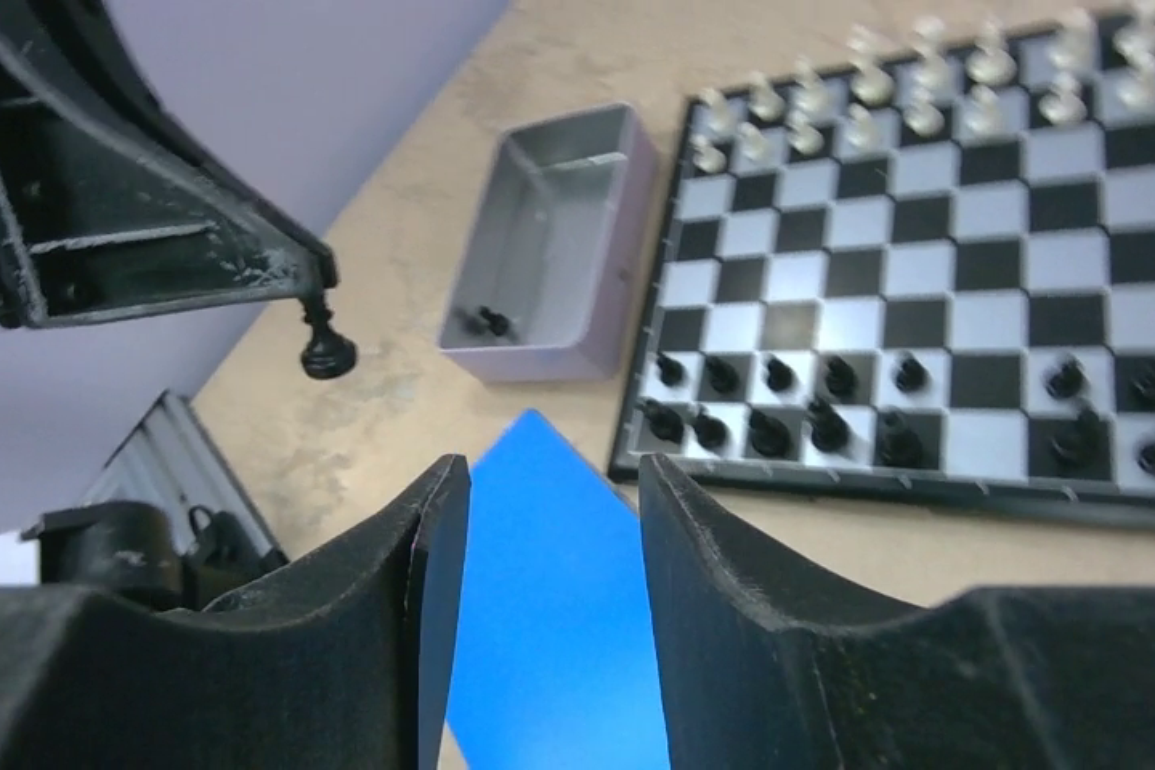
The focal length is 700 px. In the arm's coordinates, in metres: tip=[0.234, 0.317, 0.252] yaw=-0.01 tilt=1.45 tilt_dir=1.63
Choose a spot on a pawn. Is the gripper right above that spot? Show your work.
Pawn: at (1059, 105)
Spot straight below the gripper: (791, 645)
Error right in the picture ≈ 0.184 m
Error up in the picture ≈ 0.247 m
Picture right, in the arm's axes = (cos(yaw), sin(yaw)) = (cos(-0.01), sin(-0.01)) = (1.000, -0.010)
Picture up, in the arm's axes = (-sin(yaw), cos(yaw)) = (0.010, 1.000)
Move = error right * picture right + error up * picture up = 0.184 * (1.000, -0.010) + 0.247 * (0.010, 1.000) = (0.186, 0.245) m
New position = tip + move = (0.234, 0.317) + (0.186, 0.245) = (0.420, 0.562) m
Distance to move = sqrt(0.186^2 + 0.245^2) = 0.308 m
Lined up (within 0.02 m)? 0.308 >= 0.02, so no
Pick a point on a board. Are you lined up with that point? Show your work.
Board: at (1003, 255)
Spot straight below the gripper: (791, 645)
Error right in the picture ≈ 0.135 m
Error up in the picture ≈ 0.170 m
Picture right, in the arm's axes = (cos(yaw), sin(yaw)) = (cos(-0.01), sin(-0.01)) = (1.000, -0.010)
Picture up, in the arm's axes = (-sin(yaw), cos(yaw)) = (0.010, 1.000)
Move = error right * picture right + error up * picture up = 0.135 * (1.000, -0.010) + 0.170 * (0.010, 1.000) = (0.137, 0.169) m
New position = tip + move = (0.234, 0.317) + (0.137, 0.169) = (0.371, 0.486) m
Distance to move = sqrt(0.137^2 + 0.169^2) = 0.218 m
Lined up (within 0.02 m)? 0.218 >= 0.02, so no
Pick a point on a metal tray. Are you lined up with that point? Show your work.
Metal tray: at (554, 244)
Spot straight below the gripper: (791, 645)
Error right in the picture ≈ -0.123 m
Error up in the picture ≈ 0.297 m
Picture right, in the arm's axes = (cos(yaw), sin(yaw)) = (cos(-0.01), sin(-0.01)) = (1.000, -0.010)
Picture up, in the arm's axes = (-sin(yaw), cos(yaw)) = (0.010, 1.000)
Move = error right * picture right + error up * picture up = -0.123 * (1.000, -0.010) + 0.297 * (0.010, 1.000) = (-0.120, 0.298) m
New position = tip + move = (0.234, 0.317) + (-0.120, 0.298) = (0.114, 0.615) m
Distance to move = sqrt((-0.120)^2 + 0.298^2) = 0.321 m
Lined up (within 0.02 m)? 0.321 >= 0.02, so no
